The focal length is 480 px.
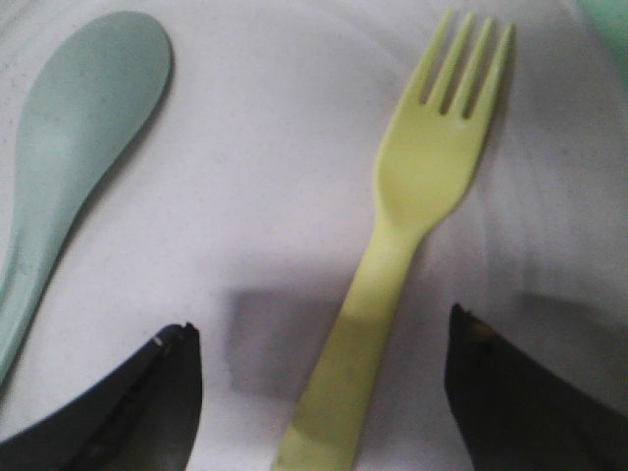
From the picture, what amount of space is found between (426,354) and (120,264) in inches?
3.81

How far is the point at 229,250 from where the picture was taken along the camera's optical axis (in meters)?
0.148

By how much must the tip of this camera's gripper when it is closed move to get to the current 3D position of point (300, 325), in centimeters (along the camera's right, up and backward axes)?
(-0.6, 0.2, -2.8)

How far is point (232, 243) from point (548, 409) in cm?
9.8

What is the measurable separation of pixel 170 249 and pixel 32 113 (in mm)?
56

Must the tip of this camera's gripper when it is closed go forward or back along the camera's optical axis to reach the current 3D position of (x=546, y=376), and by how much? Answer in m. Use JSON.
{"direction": "back", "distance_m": 0.032}

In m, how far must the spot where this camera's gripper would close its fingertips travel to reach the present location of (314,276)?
0.032

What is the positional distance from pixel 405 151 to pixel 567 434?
0.081 metres

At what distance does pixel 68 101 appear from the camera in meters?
0.140

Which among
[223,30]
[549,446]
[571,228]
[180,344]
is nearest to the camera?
[549,446]

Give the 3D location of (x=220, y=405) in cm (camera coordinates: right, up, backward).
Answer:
(-2.8, -5.5, -14.8)

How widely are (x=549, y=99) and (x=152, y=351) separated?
116 millimetres

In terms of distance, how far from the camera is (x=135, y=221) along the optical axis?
0.496 ft

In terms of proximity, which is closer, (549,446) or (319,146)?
(549,446)

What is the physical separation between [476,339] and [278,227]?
0.068 m

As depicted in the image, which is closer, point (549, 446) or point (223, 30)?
point (549, 446)

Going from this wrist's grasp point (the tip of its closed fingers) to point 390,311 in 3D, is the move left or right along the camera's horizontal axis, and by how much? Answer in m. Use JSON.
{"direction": "right", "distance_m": 0.019}

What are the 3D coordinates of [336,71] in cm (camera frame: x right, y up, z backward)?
(0.7, 4.5, -14.3)

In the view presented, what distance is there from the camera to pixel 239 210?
5.80 inches

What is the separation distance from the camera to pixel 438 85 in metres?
0.130

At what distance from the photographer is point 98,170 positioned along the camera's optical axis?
144 mm

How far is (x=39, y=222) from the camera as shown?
14.8 centimetres

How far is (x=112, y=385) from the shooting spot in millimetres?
85

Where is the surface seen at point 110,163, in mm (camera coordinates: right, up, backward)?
(-60, 18, -145)

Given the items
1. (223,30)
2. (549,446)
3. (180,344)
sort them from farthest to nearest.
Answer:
(223,30), (180,344), (549,446)

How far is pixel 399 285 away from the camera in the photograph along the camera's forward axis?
0.131m

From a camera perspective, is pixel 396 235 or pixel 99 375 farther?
pixel 99 375
